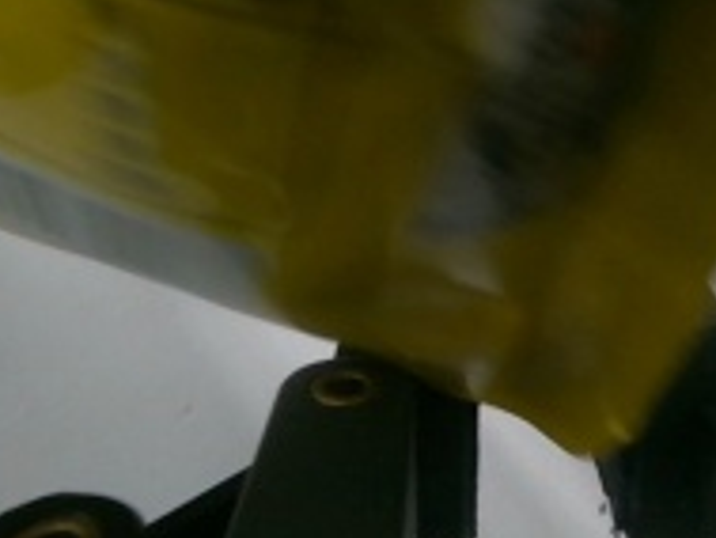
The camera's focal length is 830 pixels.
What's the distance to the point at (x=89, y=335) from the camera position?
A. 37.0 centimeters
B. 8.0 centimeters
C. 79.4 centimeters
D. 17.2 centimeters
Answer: D
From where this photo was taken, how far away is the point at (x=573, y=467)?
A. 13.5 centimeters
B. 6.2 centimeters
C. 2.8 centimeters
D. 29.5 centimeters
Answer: A
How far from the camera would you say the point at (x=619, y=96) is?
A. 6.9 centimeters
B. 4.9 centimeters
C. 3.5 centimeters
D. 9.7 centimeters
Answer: B
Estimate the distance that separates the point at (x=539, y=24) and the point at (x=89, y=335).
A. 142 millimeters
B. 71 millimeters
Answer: A
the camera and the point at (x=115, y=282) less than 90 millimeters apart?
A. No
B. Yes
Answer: A
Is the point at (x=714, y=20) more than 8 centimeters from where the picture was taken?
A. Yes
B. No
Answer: B
